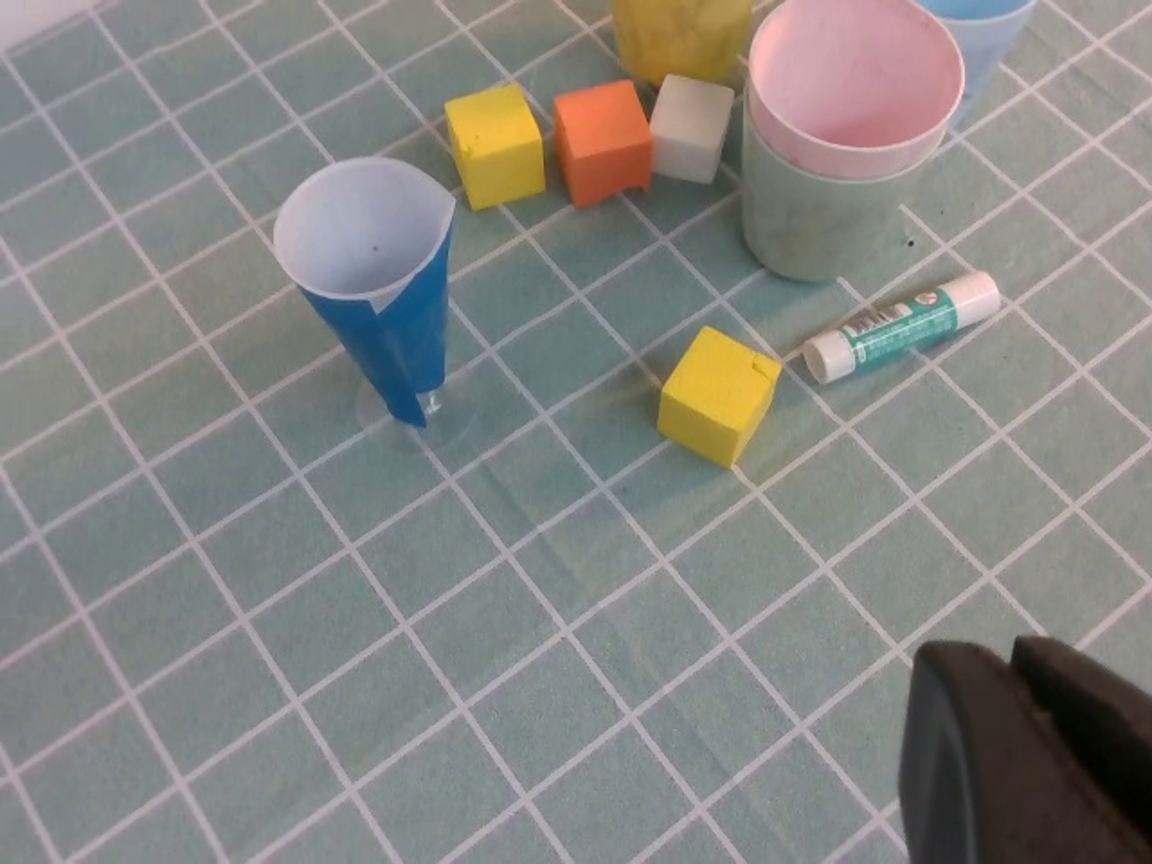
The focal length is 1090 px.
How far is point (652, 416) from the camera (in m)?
0.454
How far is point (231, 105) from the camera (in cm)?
52.8
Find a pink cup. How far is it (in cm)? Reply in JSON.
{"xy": [854, 80], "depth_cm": 43.9}
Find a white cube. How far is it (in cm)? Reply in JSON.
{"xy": [693, 108], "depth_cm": 48.7}
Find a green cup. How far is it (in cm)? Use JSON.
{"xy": [814, 225], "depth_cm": 42.9}
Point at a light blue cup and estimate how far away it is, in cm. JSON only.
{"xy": [362, 234], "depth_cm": 38.2}
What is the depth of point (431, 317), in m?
0.374
